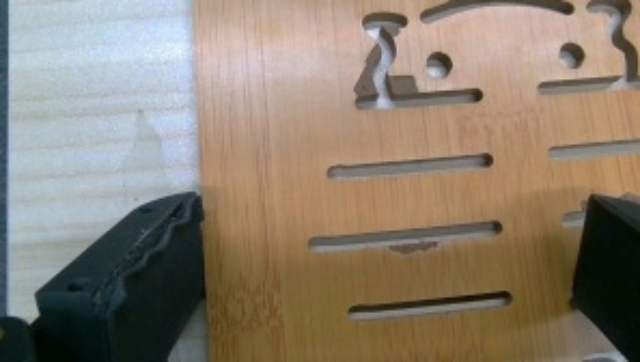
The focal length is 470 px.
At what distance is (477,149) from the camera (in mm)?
96

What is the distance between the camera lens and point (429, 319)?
9.0cm

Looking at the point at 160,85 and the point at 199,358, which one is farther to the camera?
the point at 160,85

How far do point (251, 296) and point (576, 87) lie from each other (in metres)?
0.082

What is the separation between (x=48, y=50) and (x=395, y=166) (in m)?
0.086

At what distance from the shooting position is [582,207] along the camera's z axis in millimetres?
93

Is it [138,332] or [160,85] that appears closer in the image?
[138,332]

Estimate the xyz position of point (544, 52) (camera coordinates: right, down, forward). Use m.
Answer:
(0.049, -0.028, 0.099)

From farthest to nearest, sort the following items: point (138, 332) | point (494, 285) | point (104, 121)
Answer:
point (104, 121)
point (494, 285)
point (138, 332)

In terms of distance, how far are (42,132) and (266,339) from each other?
7.1 cm

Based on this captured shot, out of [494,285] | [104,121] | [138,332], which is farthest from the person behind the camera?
[104,121]

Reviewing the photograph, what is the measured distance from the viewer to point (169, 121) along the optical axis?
0.111m

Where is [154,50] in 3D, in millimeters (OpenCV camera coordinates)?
(-39, -31, 114)

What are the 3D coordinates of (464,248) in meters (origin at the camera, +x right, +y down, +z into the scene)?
(0.029, 0.014, 0.092)

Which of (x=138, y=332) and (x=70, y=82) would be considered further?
(x=70, y=82)

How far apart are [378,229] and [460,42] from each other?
0.145 feet

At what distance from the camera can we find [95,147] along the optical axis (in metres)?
0.110

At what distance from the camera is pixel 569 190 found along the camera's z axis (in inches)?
3.68

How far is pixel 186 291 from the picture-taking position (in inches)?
3.32

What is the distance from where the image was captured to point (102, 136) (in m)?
0.111

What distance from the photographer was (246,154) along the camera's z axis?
9.8 centimetres

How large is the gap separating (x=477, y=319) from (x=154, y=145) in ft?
0.263
